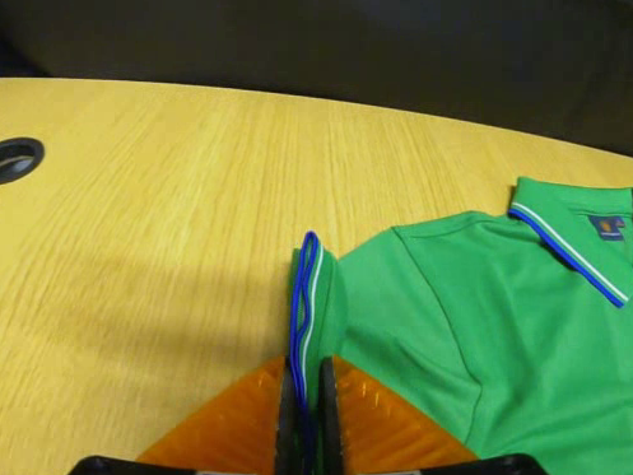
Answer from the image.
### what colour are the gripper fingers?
The gripper fingers are orange.

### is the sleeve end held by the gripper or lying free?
held between the fingers

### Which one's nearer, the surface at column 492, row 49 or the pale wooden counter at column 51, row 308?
The pale wooden counter at column 51, row 308

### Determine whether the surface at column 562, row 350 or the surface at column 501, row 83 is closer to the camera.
The surface at column 562, row 350

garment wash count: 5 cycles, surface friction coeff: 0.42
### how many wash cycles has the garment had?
5 cycles

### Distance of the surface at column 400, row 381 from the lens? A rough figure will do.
Approx. 6 inches

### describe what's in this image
A robot gripper is pinching the sleeve cuff of a green polo-style shirt with blue and white trim, laid on a light wood-grain table.

